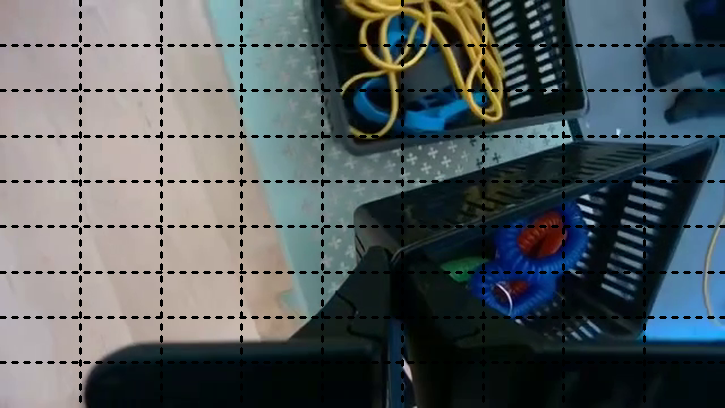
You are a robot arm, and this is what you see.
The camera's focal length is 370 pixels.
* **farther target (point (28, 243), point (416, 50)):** Point (28, 243)
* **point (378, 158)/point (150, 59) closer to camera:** Point (378, 158)
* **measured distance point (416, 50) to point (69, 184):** 28.5 cm
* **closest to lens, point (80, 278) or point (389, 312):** Point (389, 312)
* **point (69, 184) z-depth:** 29.0 cm
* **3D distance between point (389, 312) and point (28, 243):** 33.3 cm
